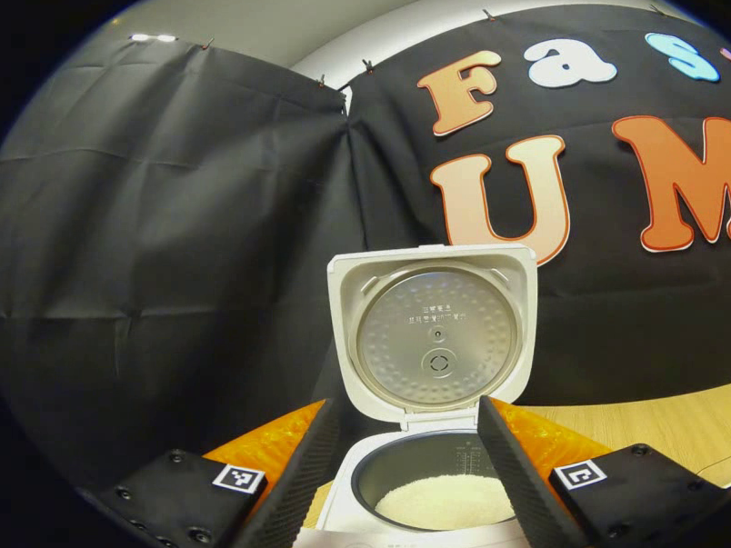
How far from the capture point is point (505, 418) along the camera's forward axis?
0.109 meters

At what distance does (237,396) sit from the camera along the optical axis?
1.932ft

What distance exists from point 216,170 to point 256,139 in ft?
0.651

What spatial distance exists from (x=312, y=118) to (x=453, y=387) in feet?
3.577

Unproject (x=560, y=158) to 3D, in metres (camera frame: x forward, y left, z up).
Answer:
(0.451, -0.387, 0.274)

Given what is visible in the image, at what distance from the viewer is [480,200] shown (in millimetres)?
601

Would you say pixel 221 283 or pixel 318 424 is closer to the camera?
pixel 318 424

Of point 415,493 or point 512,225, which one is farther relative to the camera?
point 512,225

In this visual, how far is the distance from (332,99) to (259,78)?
35.8 centimetres

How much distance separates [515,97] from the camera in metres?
0.519

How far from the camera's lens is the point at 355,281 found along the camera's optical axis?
1.082ft

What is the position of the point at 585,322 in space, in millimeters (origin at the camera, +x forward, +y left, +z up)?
(451, -435, -110)

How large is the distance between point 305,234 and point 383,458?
65.9cm

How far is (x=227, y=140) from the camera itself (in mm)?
705

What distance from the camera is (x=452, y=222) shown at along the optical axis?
0.661 metres

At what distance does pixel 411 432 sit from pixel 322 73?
1.752 meters

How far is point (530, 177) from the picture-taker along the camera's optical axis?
19.91 inches

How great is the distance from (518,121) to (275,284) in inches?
29.21

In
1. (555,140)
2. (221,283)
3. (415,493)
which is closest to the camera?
(415,493)

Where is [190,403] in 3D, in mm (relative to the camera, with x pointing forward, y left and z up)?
(510, 406, -320)

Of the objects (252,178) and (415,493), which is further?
(252,178)

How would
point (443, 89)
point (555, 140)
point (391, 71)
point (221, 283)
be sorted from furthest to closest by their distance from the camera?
point (391, 71) → point (443, 89) → point (221, 283) → point (555, 140)

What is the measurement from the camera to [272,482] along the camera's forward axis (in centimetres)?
7.1
